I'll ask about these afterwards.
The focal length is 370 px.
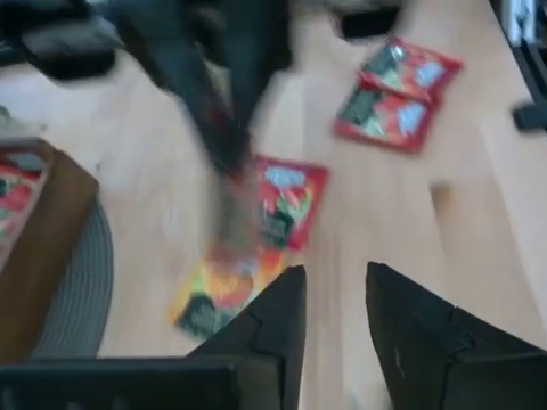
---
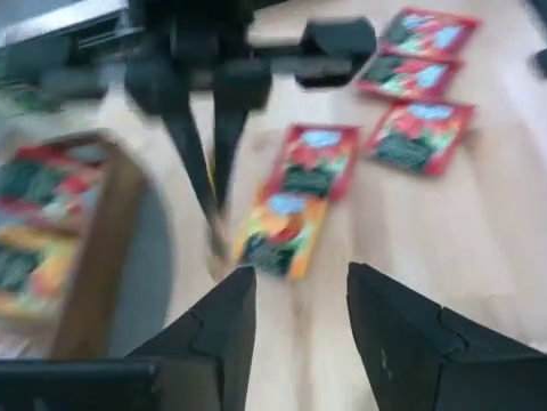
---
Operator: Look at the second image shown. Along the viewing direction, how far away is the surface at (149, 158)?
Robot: Around 38.0 centimetres
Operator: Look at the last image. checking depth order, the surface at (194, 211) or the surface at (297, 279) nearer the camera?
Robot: The surface at (297, 279)
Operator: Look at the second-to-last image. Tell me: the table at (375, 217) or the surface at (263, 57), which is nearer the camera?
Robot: The surface at (263, 57)
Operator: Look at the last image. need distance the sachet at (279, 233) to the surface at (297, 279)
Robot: Around 4.0 centimetres
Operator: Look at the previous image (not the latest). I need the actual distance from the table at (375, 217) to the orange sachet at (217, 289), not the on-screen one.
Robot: Around 12.3 centimetres
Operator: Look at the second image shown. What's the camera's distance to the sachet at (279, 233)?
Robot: Around 29.1 centimetres
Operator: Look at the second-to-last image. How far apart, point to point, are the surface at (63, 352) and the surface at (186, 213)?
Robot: Around 13.1 centimetres
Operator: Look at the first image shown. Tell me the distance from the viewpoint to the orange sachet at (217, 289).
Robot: Around 26.1 centimetres
